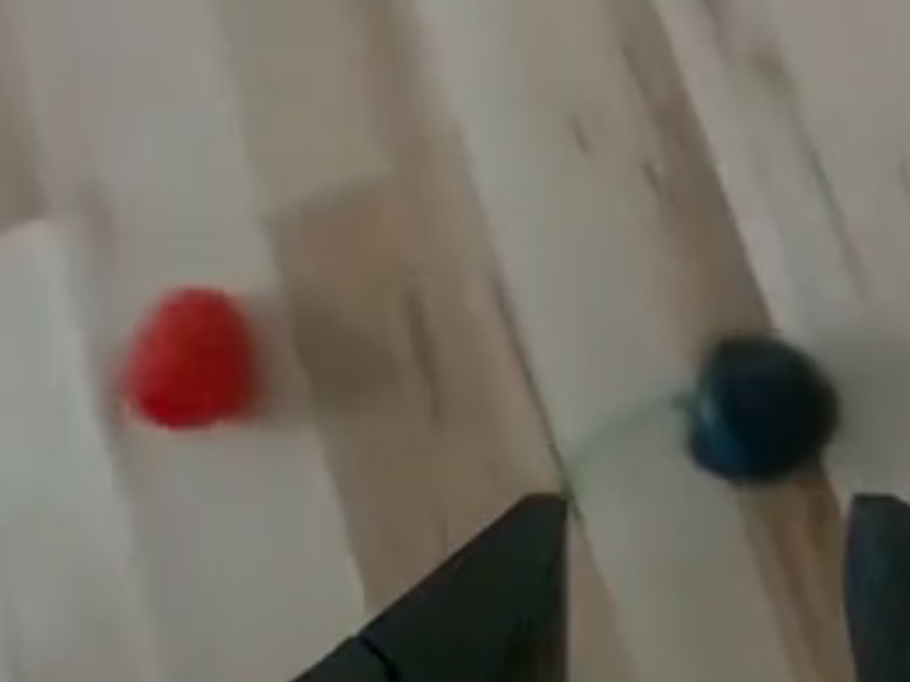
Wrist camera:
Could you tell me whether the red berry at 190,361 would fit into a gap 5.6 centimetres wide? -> Yes.
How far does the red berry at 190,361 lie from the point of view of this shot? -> Approximately 20.9 centimetres.
